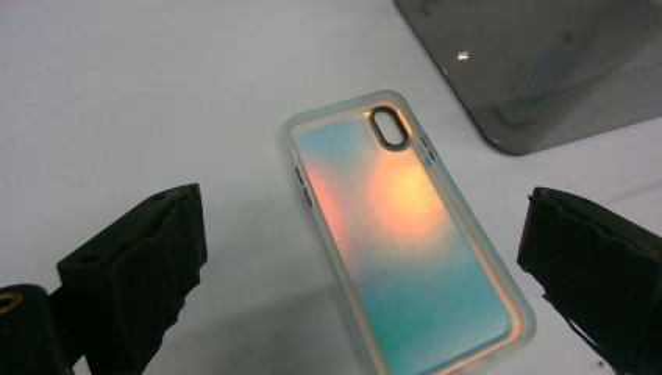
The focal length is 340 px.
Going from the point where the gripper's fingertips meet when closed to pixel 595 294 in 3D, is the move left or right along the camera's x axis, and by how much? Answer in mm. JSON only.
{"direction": "right", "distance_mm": 45}

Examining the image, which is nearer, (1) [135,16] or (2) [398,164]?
(2) [398,164]

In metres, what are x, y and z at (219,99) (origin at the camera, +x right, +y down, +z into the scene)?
(-0.066, -0.052, 0.201)

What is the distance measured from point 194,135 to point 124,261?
0.14m

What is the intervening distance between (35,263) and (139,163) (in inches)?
2.48

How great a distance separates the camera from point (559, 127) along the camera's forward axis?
196 millimetres

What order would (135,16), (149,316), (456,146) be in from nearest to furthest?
(149,316), (456,146), (135,16)

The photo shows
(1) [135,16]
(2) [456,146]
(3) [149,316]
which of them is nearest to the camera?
(3) [149,316]

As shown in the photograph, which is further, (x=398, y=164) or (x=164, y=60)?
(x=164, y=60)

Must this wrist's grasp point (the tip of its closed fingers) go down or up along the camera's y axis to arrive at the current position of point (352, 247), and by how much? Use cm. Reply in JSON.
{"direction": "down", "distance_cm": 2.3}

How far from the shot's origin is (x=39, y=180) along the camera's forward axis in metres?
0.17

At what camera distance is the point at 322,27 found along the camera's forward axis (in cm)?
23.7

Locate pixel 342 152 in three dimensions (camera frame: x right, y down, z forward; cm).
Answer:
(0.7, -1.9, 18.9)

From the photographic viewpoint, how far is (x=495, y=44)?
0.705 ft

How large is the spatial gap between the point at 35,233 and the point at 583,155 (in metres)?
0.29

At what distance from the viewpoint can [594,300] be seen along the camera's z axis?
0.07m

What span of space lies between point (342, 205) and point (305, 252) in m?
0.03

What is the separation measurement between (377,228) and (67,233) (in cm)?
14.8

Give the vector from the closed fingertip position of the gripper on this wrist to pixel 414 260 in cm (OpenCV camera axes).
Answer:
(3.0, 2.9, 5.1)

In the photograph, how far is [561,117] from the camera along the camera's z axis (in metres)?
0.19

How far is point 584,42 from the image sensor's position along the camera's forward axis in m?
0.20

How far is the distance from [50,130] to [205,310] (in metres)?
0.14

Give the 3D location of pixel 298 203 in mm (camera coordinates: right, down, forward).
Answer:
(-16, 9, 173)

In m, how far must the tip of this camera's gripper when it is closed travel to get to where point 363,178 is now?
0.07

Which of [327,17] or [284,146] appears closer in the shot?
[284,146]

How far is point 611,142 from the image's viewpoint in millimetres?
204

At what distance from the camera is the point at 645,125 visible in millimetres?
212
